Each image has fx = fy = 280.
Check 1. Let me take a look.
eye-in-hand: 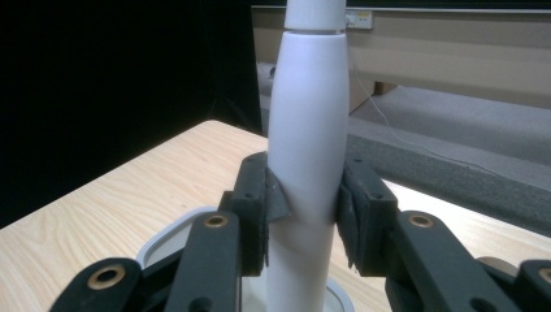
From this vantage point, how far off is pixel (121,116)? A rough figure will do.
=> about 98 centimetres
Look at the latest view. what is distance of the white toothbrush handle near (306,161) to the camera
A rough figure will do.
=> about 8 centimetres
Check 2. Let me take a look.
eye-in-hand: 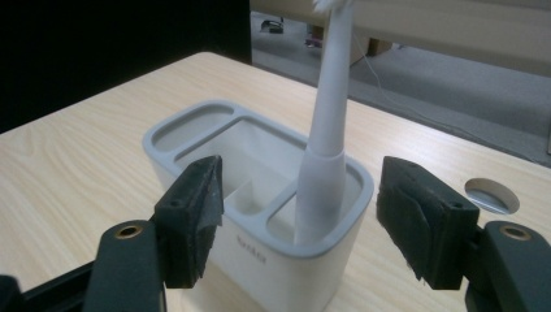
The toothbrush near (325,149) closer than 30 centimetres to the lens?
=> yes
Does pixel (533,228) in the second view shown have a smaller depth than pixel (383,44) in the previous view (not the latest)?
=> yes
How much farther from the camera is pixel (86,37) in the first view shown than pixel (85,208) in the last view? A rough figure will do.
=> 54 centimetres
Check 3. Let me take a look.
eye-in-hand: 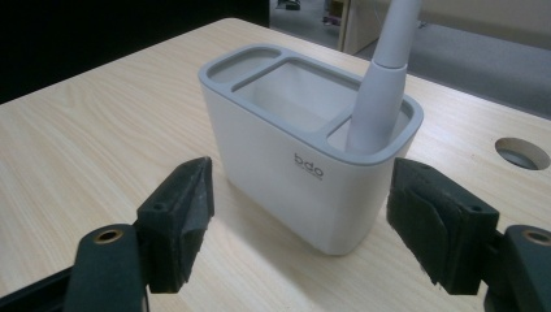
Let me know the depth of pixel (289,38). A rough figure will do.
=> about 51 centimetres
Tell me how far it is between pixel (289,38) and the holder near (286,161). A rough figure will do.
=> about 40 centimetres
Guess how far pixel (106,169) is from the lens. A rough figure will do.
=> about 29 centimetres
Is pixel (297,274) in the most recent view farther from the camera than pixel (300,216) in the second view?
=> yes
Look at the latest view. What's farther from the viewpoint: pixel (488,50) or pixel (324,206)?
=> pixel (488,50)
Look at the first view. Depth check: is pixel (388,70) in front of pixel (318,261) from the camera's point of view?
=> no
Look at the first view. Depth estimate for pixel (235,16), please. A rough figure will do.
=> about 113 centimetres
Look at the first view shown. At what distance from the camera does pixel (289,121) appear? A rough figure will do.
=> about 8 centimetres
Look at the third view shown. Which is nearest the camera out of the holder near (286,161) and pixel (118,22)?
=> the holder near (286,161)
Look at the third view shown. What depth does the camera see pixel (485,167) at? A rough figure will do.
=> about 28 centimetres
